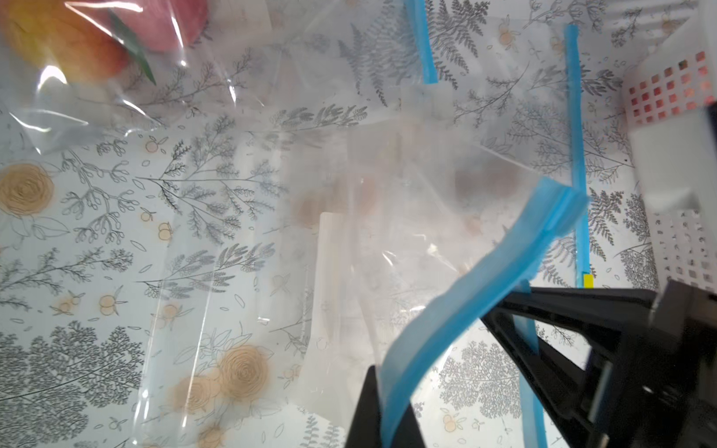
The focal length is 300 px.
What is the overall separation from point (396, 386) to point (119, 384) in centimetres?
28.3

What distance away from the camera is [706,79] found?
7.56 inches

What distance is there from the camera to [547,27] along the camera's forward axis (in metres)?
0.281

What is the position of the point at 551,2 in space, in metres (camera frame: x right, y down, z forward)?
(0.198, -0.213, 0.281)

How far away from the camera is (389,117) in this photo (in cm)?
27.2

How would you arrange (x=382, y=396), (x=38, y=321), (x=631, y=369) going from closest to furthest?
(x=382, y=396) → (x=631, y=369) → (x=38, y=321)

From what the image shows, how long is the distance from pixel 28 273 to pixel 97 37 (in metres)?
0.182

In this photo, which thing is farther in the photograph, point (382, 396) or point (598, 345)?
point (598, 345)

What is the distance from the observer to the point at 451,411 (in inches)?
11.10

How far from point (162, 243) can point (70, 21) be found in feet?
0.496

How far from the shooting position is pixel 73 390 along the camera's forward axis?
259mm

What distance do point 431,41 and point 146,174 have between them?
27.6 centimetres

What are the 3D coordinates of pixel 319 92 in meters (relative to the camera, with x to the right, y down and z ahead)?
(-0.034, -0.112, 0.267)

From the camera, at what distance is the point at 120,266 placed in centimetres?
25.9

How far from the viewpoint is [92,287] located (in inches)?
10.16

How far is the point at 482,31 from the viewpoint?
10.87 inches

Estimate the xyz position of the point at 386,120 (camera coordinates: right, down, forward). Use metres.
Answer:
(0.027, -0.091, 0.272)

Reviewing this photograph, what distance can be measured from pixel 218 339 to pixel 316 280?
9.3cm

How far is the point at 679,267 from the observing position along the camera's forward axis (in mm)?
260

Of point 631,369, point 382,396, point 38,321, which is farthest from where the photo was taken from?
point 38,321

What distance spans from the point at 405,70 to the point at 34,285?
35.1 centimetres

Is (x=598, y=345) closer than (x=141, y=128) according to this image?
Yes
